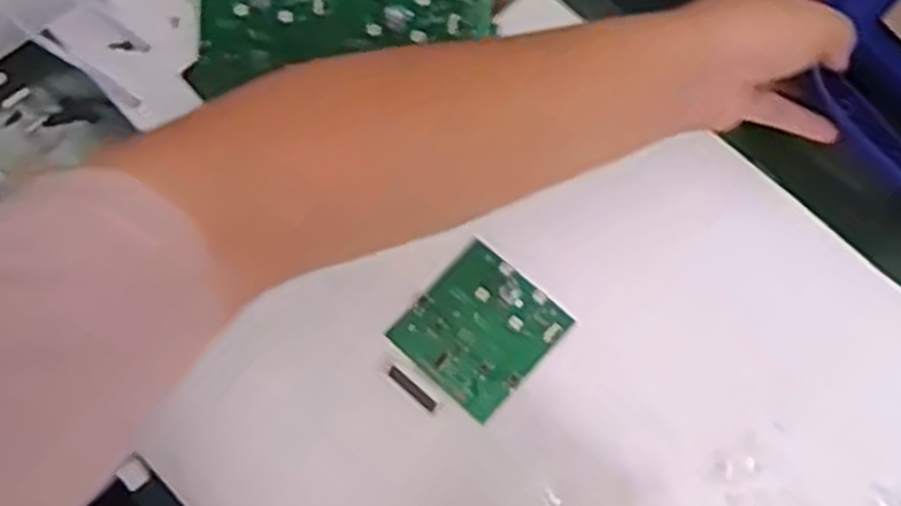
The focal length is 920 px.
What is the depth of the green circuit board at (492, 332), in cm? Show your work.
Edge pixels: (524, 277), (433, 381)
Physical span: about 7.8 cm
Span in pixels = sqrt((524 - 433)^2 + (381 - 277)^2) = 138 px
Distance = focal length * physical span / span in pixels = 920 * 7.8 / 138 = 52.0 cm
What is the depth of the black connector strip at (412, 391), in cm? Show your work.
Edge pixels: (389, 368), (434, 409)
Physical span: about 3.3 cm
Span in pixels = sqrt((434 - 389)^2 + (409 - 368)^2) = 61 px
Distance = focal length * physical span / span in pixels = 920 * 3.3 / 61 = 49.8 cm
